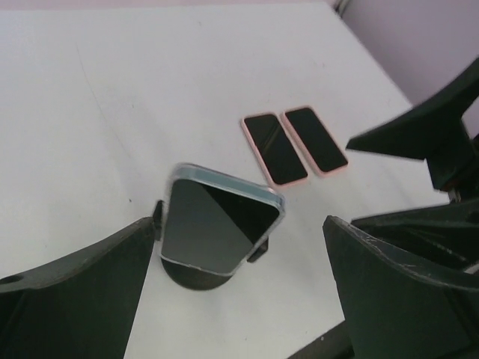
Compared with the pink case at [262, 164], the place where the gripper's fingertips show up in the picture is lower.
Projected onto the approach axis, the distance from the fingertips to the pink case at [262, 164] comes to 26cm.
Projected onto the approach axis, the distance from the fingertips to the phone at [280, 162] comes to 27cm.
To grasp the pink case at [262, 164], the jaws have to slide right.
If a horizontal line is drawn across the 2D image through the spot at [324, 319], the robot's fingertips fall above it.
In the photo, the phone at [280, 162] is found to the right of the gripper.
